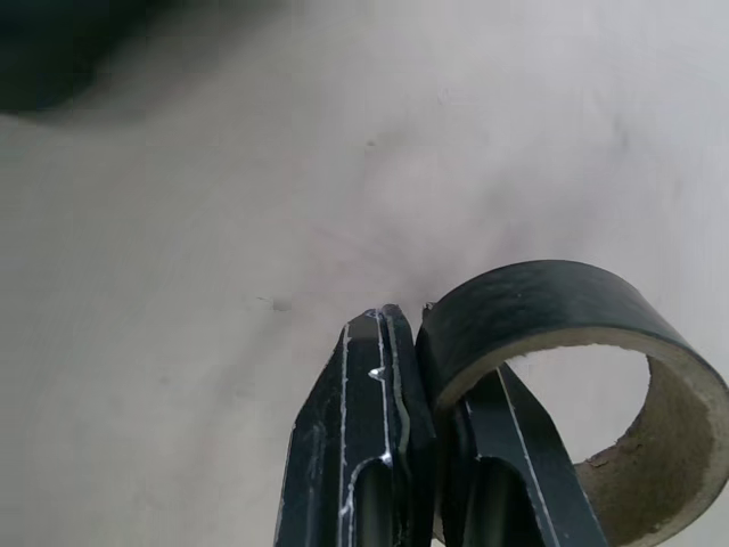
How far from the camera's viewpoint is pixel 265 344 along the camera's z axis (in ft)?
0.359

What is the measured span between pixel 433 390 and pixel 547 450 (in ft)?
0.057

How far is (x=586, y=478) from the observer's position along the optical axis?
8.6cm

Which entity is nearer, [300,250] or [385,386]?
[385,386]

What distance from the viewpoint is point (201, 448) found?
106mm

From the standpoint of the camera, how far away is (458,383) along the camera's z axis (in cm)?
6.5

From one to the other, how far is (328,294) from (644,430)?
71 mm

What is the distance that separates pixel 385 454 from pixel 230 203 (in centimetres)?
7.4

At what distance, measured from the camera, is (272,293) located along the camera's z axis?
110 mm

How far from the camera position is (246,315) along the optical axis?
0.358 ft

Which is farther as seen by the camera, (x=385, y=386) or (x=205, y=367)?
(x=205, y=367)

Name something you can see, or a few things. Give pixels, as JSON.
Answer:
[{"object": "tape roll", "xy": [594, 376]}]

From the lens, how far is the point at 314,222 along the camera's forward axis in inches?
4.39

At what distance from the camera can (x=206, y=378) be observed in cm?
10.7

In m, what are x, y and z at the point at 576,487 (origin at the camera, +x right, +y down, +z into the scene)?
(0.028, 0.027, 0.057)

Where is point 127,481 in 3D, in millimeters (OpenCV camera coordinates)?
(-55, 48, 104)

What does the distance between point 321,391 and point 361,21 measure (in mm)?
93
